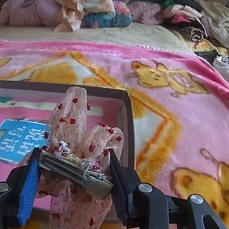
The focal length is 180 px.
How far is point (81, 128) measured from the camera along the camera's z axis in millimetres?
119

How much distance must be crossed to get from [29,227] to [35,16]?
130.2 cm

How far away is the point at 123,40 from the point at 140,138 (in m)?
0.684

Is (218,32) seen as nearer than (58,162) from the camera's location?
No

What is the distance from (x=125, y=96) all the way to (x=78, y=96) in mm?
189

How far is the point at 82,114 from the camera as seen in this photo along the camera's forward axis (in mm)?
124

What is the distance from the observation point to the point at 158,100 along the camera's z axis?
1.222 ft

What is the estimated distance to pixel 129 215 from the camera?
6.8 cm

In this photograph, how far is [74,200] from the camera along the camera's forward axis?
0.100 meters

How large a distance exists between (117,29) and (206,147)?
1005 mm

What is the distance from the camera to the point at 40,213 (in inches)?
5.32

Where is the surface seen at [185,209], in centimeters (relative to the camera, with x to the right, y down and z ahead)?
(3.6, 4.4, 7.2)

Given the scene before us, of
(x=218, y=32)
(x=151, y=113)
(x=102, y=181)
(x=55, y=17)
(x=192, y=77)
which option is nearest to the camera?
(x=102, y=181)

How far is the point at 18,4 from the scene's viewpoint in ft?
3.677

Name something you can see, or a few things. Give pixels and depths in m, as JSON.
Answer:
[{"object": "fleecy pink blanket", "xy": [206, 121], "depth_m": 0.331}, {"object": "pink book", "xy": [5, 136], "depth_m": 0.232}, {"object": "bow clip", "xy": [75, 168], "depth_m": 0.097}]

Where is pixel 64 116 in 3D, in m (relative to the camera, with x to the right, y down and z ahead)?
(-0.034, 0.001, 0.119)

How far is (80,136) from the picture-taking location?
0.383 feet

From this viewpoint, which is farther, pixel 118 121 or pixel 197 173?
pixel 118 121
